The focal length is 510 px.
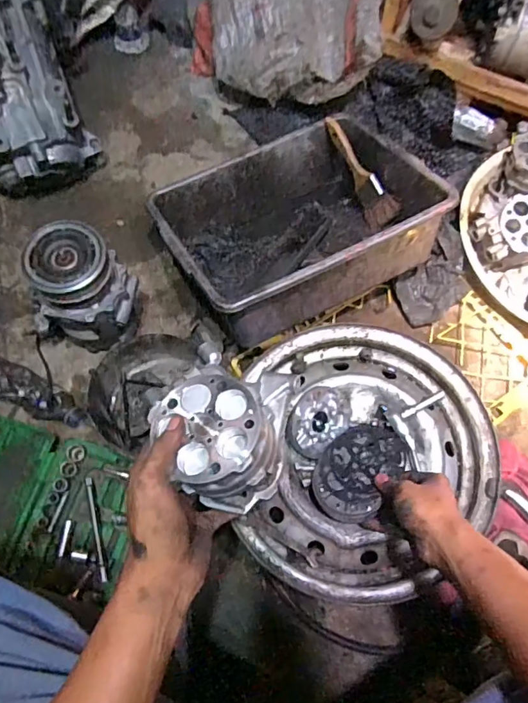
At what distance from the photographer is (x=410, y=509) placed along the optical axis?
1.651 feet

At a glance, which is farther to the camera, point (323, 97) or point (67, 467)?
point (323, 97)

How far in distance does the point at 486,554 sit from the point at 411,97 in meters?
0.780

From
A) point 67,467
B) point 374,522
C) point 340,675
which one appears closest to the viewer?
point 374,522

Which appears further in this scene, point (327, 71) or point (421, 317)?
point (327, 71)

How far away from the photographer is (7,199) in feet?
3.081

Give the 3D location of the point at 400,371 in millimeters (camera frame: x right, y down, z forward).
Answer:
(191, 30, 711)

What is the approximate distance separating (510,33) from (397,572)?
2.719 ft

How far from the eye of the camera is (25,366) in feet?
2.706

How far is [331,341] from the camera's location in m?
0.704

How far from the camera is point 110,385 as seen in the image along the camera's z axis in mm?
776

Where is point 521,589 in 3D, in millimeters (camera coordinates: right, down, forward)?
(206, 191, 389)

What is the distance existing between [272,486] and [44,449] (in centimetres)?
45.7

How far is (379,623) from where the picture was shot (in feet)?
2.258

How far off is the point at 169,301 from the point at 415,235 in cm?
41.0

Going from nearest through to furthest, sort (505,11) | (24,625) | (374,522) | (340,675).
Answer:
1. (24,625)
2. (374,522)
3. (340,675)
4. (505,11)

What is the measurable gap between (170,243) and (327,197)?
0.333m

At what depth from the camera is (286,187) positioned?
89.1 centimetres

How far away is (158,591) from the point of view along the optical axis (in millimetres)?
344

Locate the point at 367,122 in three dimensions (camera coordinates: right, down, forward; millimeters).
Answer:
(187, -407, 959)

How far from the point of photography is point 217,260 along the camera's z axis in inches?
34.42

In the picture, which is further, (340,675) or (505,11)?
(505,11)

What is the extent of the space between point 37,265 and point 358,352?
0.443 m
